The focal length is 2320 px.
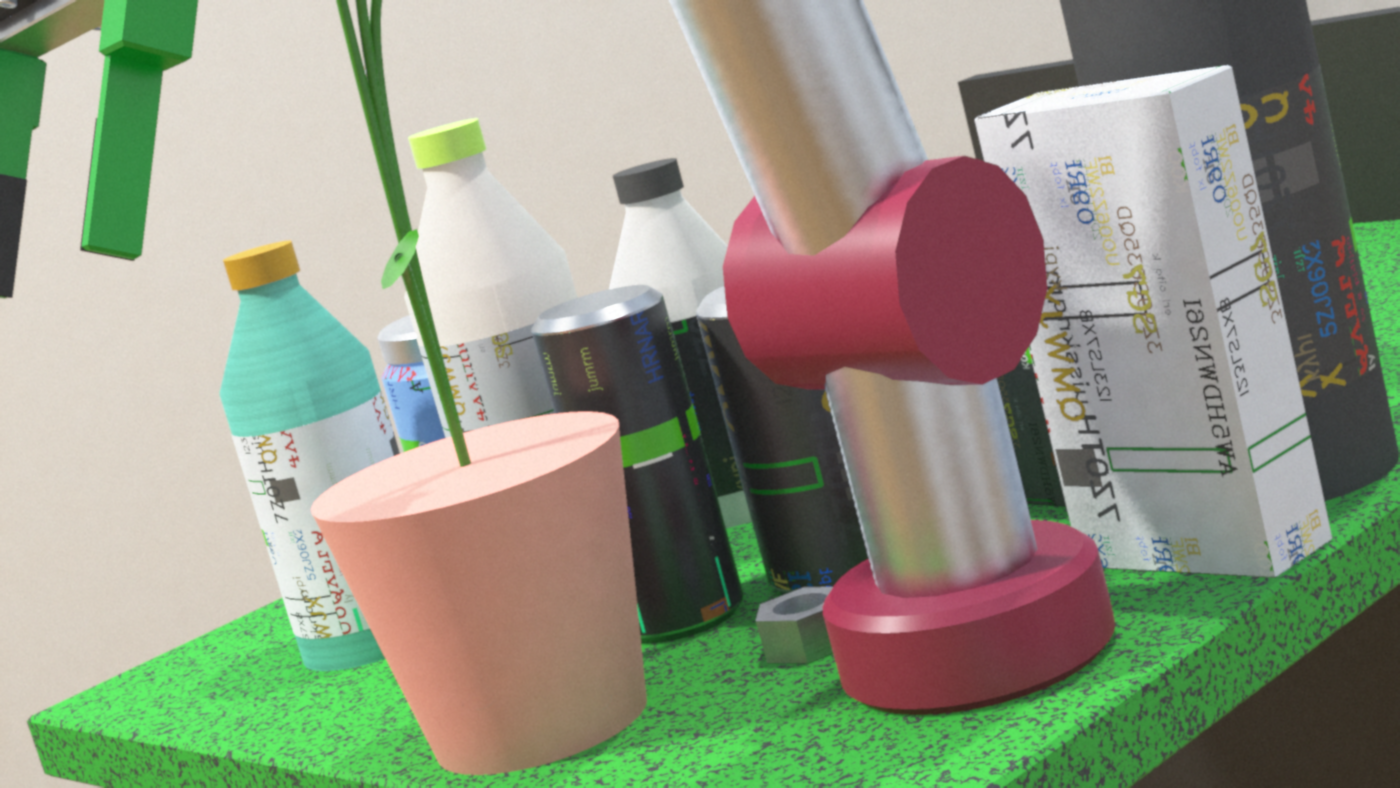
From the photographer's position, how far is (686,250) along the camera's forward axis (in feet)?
3.367

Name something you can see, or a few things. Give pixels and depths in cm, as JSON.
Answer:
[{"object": "bottle", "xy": [302, 441], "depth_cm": 96.4}, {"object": "can", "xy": [660, 451], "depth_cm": 88.9}]

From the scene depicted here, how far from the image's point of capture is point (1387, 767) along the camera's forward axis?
143.5 cm

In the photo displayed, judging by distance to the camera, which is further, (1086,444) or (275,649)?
(275,649)

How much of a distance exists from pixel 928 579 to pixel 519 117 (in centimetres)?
328.6

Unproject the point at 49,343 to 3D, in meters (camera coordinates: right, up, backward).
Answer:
(-1.005, 0.078, -3.583)

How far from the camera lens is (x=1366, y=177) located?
130.9 cm

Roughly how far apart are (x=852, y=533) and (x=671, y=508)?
0.071m

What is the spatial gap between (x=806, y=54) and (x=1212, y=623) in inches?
9.27

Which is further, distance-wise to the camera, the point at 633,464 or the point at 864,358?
the point at 633,464

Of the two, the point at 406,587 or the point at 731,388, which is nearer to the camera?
the point at 406,587

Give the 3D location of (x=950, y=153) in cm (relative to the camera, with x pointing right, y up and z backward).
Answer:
(48.2, 46.3, -446.2)

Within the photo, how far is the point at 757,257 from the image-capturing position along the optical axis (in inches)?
30.00

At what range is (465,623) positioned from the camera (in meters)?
0.789

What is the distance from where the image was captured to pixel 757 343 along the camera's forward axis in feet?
2.532

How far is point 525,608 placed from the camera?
790 millimetres

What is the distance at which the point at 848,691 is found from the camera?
785 millimetres

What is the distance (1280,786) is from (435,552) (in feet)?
2.890
